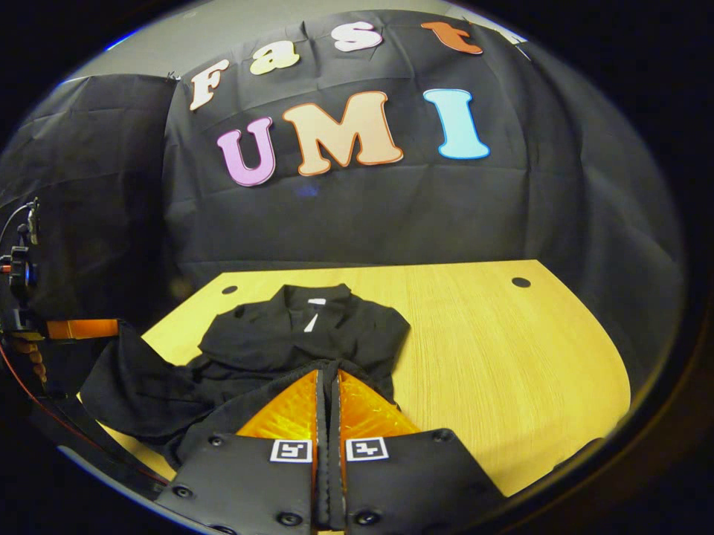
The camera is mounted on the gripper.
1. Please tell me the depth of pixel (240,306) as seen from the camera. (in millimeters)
Roughly 567 mm from the viewpoint.
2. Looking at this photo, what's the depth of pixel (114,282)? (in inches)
The depth is 26.5 in.
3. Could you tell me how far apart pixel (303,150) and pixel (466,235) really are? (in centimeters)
Around 65.2 cm, point to point.
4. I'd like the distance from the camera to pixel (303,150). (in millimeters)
It's 780 mm away.
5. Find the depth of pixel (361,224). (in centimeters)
Roughly 84.6 cm.
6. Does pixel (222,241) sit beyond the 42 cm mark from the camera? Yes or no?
yes
